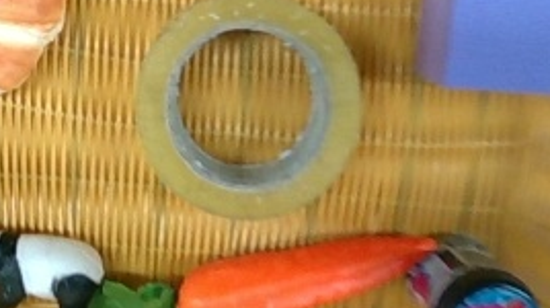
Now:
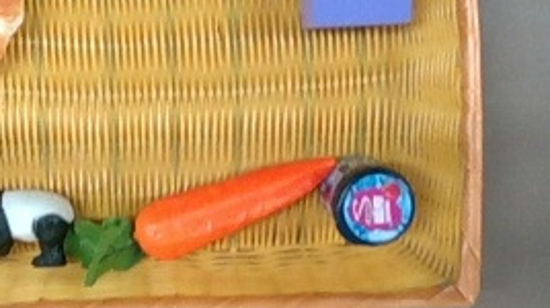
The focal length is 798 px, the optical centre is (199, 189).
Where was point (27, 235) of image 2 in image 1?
[44, 293]
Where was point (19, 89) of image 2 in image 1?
[49, 108]
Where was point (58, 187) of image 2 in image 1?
[86, 233]
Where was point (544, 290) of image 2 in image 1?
out of view
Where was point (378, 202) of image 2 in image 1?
out of view
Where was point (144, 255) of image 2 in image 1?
out of view
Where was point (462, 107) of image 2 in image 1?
out of view
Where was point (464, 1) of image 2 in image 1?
out of view
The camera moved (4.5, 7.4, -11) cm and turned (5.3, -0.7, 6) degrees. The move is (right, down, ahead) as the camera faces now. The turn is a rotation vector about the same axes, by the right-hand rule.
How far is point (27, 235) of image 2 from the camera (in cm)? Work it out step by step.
Match in image 1: (44, 293)
Lens distortion: small
With the camera's turn undone = (44, 293) rotated by (-5.3, 0.7, -6) degrees = (67, 384)
Shift in y = 384 − 235 = 149 px
Pixels from centre = 384 − 189 = 195 px
Depth = (focal length × move down − pixels from centre × move ahead) ÷ shift = (798 × 7.4 − 195 × (-11)) ÷ 149 = (5905.2 − (-2145)) ÷ 149 = 8050.2 ÷ 149 = 54.0 cm
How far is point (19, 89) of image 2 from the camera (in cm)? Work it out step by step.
Match in image 1: (49, 108)
Lens distortion: small
With the camera's turn undone = (49, 108) rotated by (-5.3, 0.7, -6) degrees = (56, 198)
Shift in y = 198 − 89 = 109 px
Pixels from centre = 198 − 189 = 9 px
Depth = (focal length × move down − pixels from centre × move ahead) ÷ shift = (798 × 7.4 − 9 × (-11)) ÷ 109 = (5905.2 − (-99)) ÷ 109 = 6004.2 ÷ 109 = 55.1 cm
